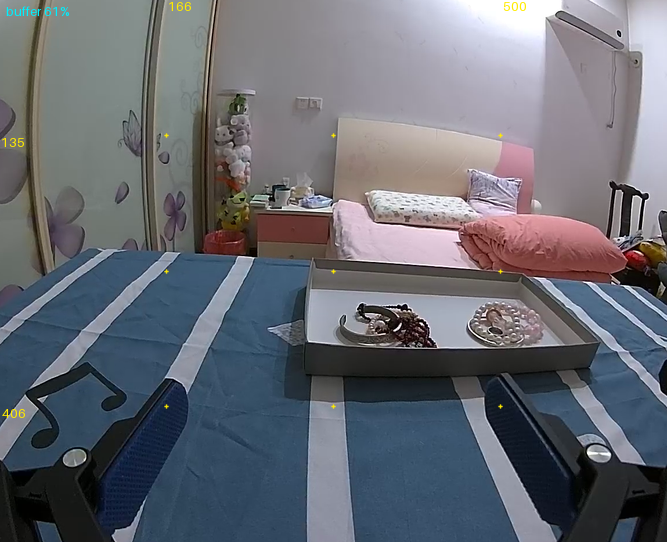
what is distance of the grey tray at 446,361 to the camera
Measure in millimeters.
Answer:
302 millimeters.
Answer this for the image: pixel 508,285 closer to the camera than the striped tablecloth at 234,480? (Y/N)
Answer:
N.
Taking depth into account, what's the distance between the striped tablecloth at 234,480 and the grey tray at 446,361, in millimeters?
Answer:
Approximately 203 millimeters.
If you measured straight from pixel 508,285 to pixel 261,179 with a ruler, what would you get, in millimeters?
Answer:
approx 2069 millimeters
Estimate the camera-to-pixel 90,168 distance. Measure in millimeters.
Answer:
Pixel 90,168 sits about 993 millimeters away.
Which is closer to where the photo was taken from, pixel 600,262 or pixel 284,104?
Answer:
That's pixel 600,262.
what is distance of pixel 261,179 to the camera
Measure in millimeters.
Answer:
It's 2316 millimeters away.
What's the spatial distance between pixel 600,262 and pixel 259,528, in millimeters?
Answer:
That's roughly 1604 millimeters.
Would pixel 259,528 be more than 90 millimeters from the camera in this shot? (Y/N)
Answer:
Y.
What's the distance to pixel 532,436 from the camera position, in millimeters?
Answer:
The camera is 72 millimeters from pixel 532,436.
